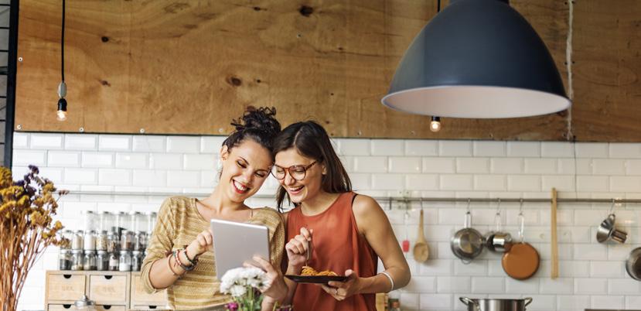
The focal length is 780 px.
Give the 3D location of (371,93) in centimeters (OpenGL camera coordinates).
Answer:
(37, 45, -571)

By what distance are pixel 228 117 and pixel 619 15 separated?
298cm

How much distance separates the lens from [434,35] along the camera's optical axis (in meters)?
2.69

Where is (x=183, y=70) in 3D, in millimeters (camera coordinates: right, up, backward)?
(-994, 621, -5699)

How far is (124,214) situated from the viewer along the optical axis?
18.1 ft

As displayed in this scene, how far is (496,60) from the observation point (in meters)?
2.53

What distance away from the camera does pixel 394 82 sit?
2756mm

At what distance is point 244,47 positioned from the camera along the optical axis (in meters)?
5.73

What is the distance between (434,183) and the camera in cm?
568

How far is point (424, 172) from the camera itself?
18.6 feet

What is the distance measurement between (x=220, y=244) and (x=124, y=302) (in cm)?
262

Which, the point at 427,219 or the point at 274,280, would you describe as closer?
the point at 274,280

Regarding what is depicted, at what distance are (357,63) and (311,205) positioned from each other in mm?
2747

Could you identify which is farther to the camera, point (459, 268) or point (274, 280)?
point (459, 268)

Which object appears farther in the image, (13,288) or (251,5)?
(251,5)

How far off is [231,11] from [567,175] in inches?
107

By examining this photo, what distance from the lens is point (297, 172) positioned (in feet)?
9.91

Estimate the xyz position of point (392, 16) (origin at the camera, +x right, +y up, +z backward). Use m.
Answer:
(0.53, 1.02, -5.77)

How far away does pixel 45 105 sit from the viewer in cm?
566

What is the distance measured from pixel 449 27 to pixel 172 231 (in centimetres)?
134

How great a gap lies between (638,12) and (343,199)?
371 centimetres
